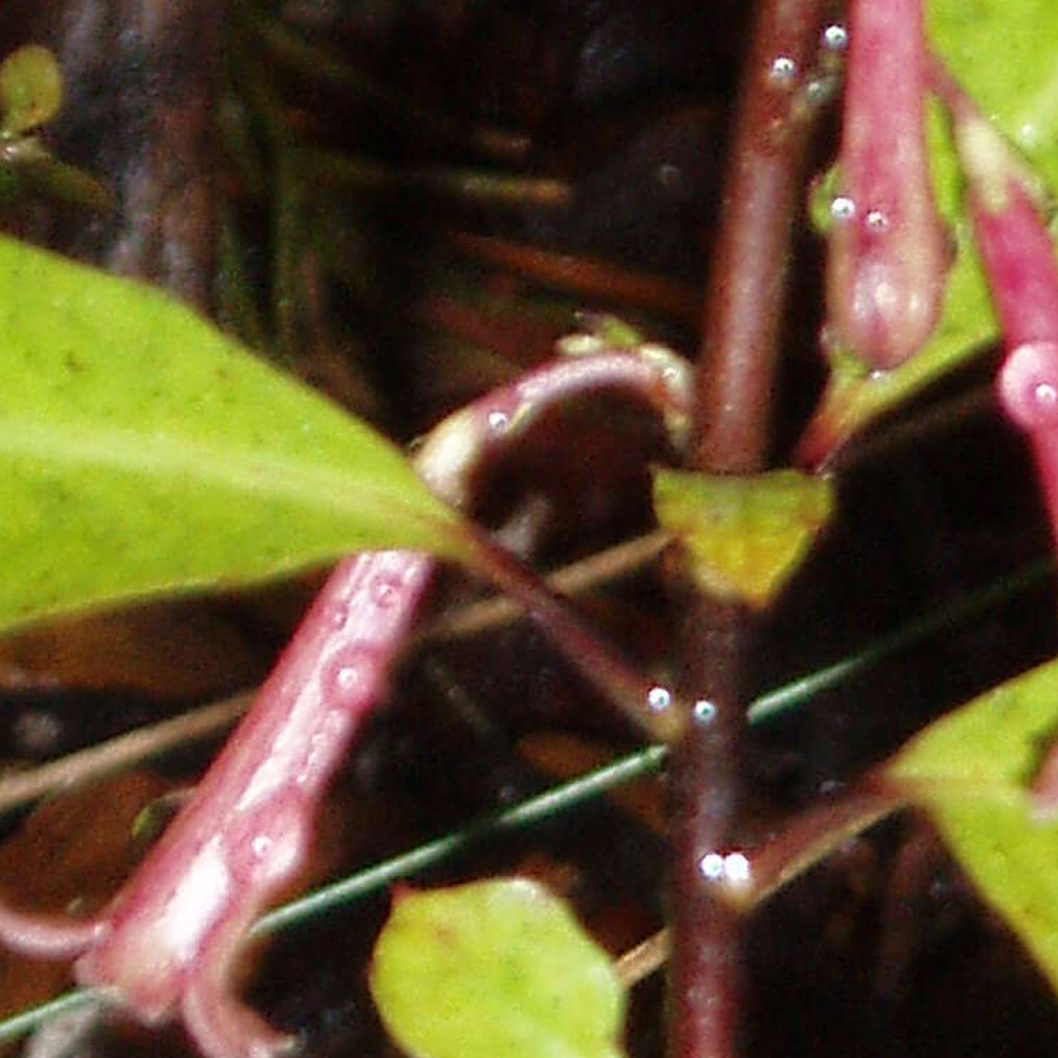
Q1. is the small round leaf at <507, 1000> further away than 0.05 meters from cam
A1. yep

